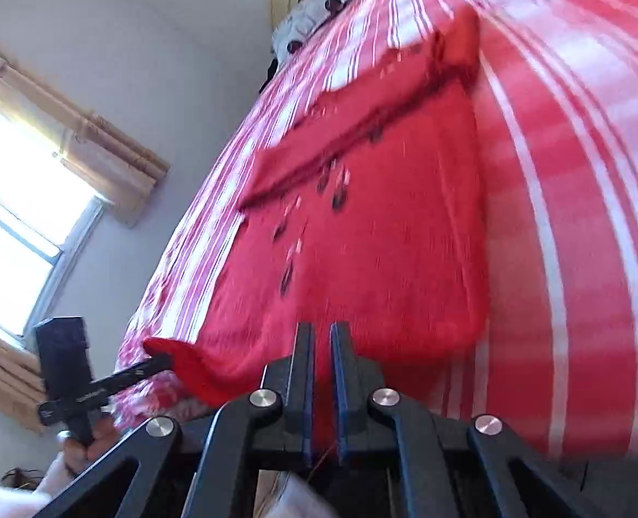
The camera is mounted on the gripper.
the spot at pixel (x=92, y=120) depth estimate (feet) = 4.6
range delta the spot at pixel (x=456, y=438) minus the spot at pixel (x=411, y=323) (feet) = -0.4
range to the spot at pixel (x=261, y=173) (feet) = 1.7
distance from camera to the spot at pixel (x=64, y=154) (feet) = 4.3
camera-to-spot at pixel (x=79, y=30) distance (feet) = 4.5
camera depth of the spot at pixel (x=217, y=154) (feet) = 6.5
